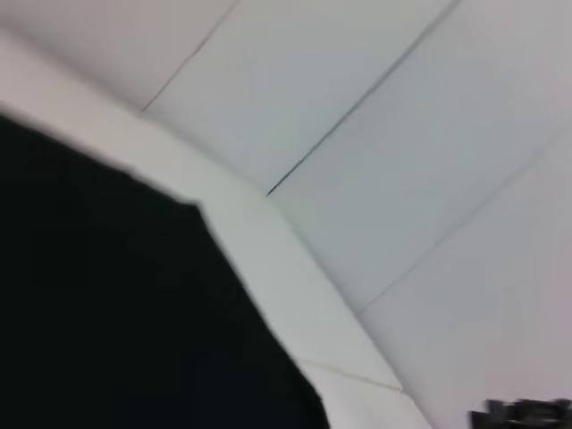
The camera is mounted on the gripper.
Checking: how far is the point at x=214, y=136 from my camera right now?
It's about 114.0 centimeters away.

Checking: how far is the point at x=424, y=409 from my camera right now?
It's about 97.9 centimeters away.

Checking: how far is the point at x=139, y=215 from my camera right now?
It's about 64.9 centimeters away.

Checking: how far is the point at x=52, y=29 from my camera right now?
It's about 86.4 centimeters away.

